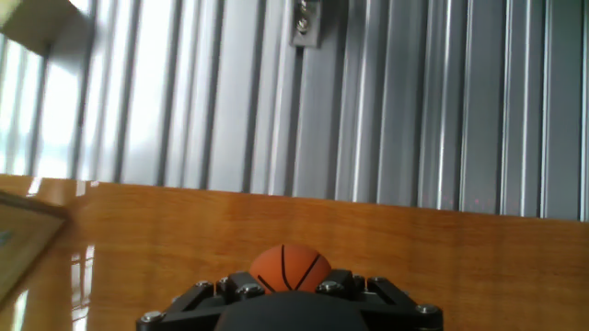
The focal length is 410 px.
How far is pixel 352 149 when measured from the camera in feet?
1.279

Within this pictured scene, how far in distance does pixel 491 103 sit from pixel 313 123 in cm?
17.1

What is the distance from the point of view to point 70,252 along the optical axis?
36.9 cm

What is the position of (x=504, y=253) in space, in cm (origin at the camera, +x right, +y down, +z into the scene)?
(18.9, 8.3, 38.1)

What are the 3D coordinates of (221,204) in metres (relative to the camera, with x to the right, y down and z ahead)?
(-0.069, 0.039, 0.378)

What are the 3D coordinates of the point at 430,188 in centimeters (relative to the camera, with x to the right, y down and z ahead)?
(12.4, 2.5, 38.8)

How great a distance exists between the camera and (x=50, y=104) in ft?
1.261

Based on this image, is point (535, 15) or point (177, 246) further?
point (535, 15)

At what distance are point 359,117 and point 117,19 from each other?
0.808 feet

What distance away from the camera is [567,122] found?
397 millimetres

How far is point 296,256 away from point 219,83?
0.260 meters

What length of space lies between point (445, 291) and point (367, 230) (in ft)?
0.290

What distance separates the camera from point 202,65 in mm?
393

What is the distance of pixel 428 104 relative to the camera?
39.6cm

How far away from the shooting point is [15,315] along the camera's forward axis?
1.188ft

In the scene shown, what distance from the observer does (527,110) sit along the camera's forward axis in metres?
0.398

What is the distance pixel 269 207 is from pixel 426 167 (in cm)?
15.2

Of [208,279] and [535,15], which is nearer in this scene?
[208,279]

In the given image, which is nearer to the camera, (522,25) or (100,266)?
(100,266)

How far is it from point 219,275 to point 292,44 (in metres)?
0.223

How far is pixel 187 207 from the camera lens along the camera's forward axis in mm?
376
